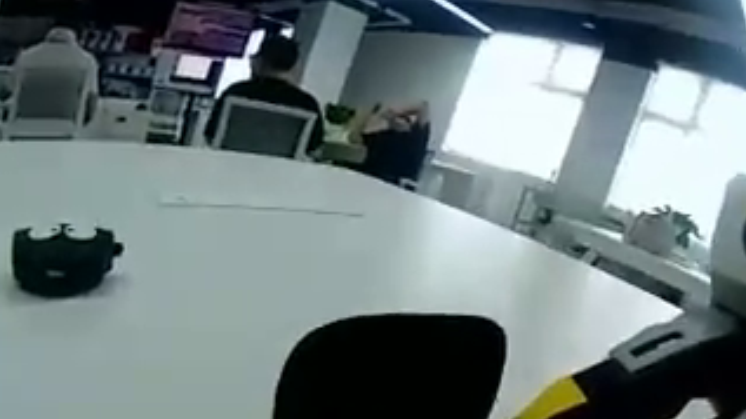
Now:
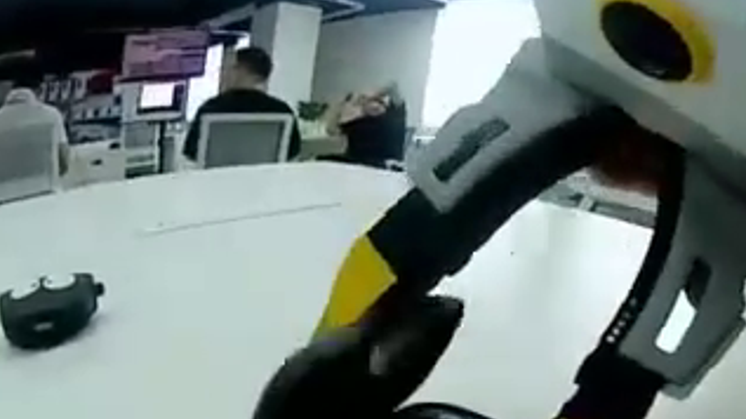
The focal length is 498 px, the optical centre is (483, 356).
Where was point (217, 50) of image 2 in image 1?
[259, 35]
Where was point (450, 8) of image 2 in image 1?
[492, 40]
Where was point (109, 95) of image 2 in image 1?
[146, 55]
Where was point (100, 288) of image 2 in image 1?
[118, 248]
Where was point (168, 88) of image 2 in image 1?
[204, 62]
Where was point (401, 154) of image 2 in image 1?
[417, 175]
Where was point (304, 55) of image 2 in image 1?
[342, 58]
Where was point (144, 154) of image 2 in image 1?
[168, 122]
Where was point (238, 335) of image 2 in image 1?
[256, 327]
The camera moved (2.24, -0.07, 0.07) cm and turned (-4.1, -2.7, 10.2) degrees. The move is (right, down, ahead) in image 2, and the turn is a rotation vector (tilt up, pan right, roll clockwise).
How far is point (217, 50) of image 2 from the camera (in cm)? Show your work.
In image 1: (259, 35)
Lens distortion: too large to triangulate
Estimated depth ≈ 498.2 cm
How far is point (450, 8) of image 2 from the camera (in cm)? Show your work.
In image 1: (492, 40)
Lens distortion: too large to triangulate
Estimated depth ≈ 474.4 cm
